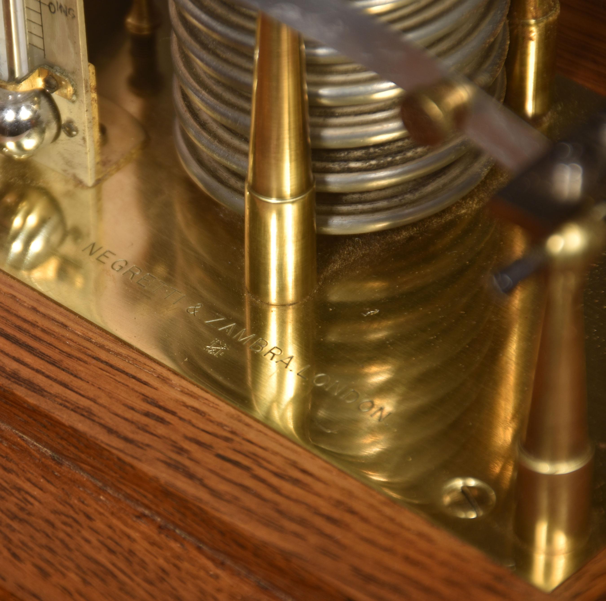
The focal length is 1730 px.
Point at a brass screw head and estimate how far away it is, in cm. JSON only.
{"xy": [436, 112], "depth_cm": 28.6}
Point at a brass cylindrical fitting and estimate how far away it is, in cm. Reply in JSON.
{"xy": [279, 171], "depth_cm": 33.8}
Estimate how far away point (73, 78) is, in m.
0.38
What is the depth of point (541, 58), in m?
0.41
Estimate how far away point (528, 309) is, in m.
0.36
